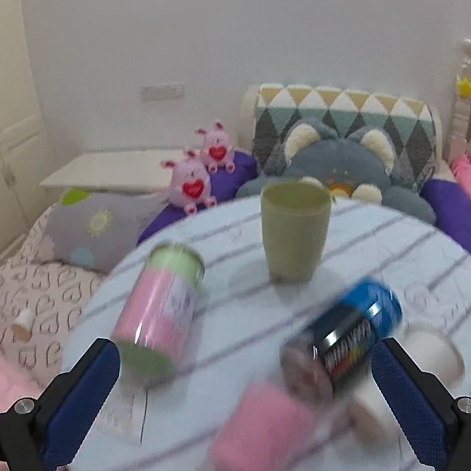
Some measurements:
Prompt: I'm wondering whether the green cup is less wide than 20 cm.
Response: yes

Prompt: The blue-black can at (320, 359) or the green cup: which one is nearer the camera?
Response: Looks like the blue-black can.

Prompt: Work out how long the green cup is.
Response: I'd put the green cup at 11.9 cm.

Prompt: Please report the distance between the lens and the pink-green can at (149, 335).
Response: Looks like 24.0 cm.

